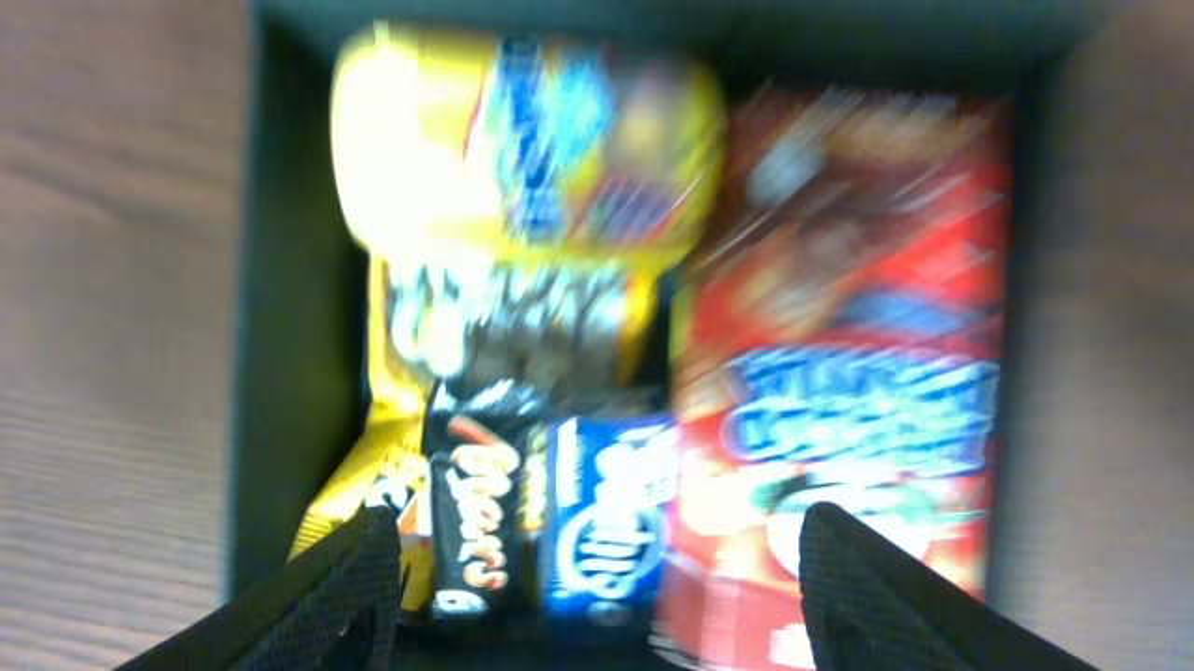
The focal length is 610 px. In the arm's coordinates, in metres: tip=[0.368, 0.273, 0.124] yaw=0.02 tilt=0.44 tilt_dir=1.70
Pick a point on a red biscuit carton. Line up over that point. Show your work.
Red biscuit carton: pixel (844, 297)
Where the gripper would land: (605, 462)
Offset right in the picture ≈ 0.057 m
Offset up in the picture ≈ 0.045 m
Picture right, in the arm's axes = (cos(yaw), sin(yaw)) = (cos(0.02), sin(0.02)) = (1.000, 0.020)
Picture up, in the arm's axes = (-sin(yaw), cos(yaw)) = (-0.020, 1.000)
Move = offset right × picture right + offset up × picture up = 0.057 × (1.000, 0.020) + 0.045 × (-0.020, 1.000) = (0.056, 0.046) m
New position = tip + move = (0.368, 0.273) + (0.056, 0.046) = (0.424, 0.319) m
Length of the move = √(0.056² + 0.046²) = 0.072 m
Lined up before moving (within 0.02 m)? 0.072 ≥ 0.02, so no
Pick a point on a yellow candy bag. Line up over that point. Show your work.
Yellow candy bag: pixel (528, 148)
Where the gripper would land: (605, 462)
Offset right in the picture ≈ -0.018 m
Offset up in the picture ≈ 0.078 m
Picture right, in the arm's axes = (cos(yaw), sin(yaw)) = (cos(0.02), sin(0.02)) = (1.000, 0.020)
Picture up, in the arm's axes = (-sin(yaw), cos(yaw)) = (-0.020, 1.000)
Move = offset right × picture right + offset up × picture up = -0.018 × (1.000, 0.020) + 0.078 × (-0.020, 1.000) = (-0.020, 0.078) m
New position = tip + move = (0.368, 0.273) + (-0.020, 0.078) = (0.348, 0.351) m
Length of the move = √((-0.020)² + 0.078²) = 0.081 m
Lined up before moving (within 0.02 m)? 0.081 ≥ 0.02, so no
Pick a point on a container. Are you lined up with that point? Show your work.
Container: pixel (984, 47)
Where the gripper would land: (605, 462)
Offset right in the picture ≈ 0.088 m
Offset up in the picture ≈ 0.103 m
Picture right, in the arm's axes = (cos(yaw), sin(yaw)) = (cos(0.02), sin(0.02)) = (1.000, 0.020)
Picture up, in the arm's axes = (-sin(yaw), cos(yaw)) = (-0.020, 1.000)
Move = offset right × picture right + offset up × picture up = 0.088 × (1.000, 0.020) + 0.103 × (-0.020, 1.000) = (0.086, 0.105) m
New position = tip + move = (0.368, 0.273) + (0.086, 0.105) = (0.454, 0.378) m
Length of the move = √(0.086² + 0.105²) = 0.136 m
Lined up (within 0.02 m)? 0.136 ≥ 0.02, so no
